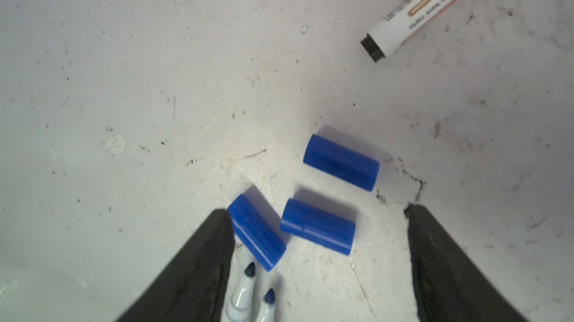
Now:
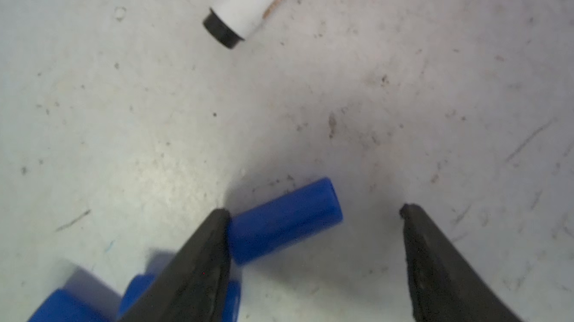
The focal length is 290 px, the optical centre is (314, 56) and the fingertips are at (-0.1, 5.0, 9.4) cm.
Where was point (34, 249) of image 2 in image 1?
[230, 166]
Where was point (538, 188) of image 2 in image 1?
out of view
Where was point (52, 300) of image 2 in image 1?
[241, 197]
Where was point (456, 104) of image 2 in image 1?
[542, 132]
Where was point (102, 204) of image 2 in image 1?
[274, 147]
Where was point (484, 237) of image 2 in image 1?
[557, 246]
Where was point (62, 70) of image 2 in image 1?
[265, 58]
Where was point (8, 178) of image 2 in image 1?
[224, 118]
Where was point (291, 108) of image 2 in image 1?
[408, 110]
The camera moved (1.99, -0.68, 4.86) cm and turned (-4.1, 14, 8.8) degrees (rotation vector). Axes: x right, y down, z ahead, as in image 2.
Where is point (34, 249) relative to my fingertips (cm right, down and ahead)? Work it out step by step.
Same point in image 1: (230, 166)
Lens distortion: small
With the camera's turn undone = (230, 166) rotated by (4.1, -14, -8.8) degrees = (168, 170)
Disparity in x = 168 - 34 = 134 px
Pixels from centre = 168 - 314 = -146 px
Depth = (focal length * move right - pixels from centre * move ahead) / disparity = (290 * 1.99 - (-146) * 4.86) / 134 = (577.1 - (-709.56)) / 134 = 1286.66 / 134 = 9.6 cm
Right of the camera: about -9.3 cm
Down from the camera: about 6.0 cm
Offset = (right, down, depth) - fingertips = (-9.3, 6.0, 9.6) - (-0.1, 5.0, 9.4) = (-9.2, 1.0, 0.2) cm
Between the fingers? no
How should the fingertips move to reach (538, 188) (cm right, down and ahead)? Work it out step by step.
Same point in image 1: out of view, so can't triangulate
Depth by eye: about 9.9 cm
Right of the camera: about 7.7 cm
Down from the camera: about 4.3 cm
Offset = (right, down, depth) - fingertips = (7.7, 4.3, 9.9) - (-0.1, 5.0, 9.4) = (7.8, -0.7, 0.5) cm
Between the fingers? no
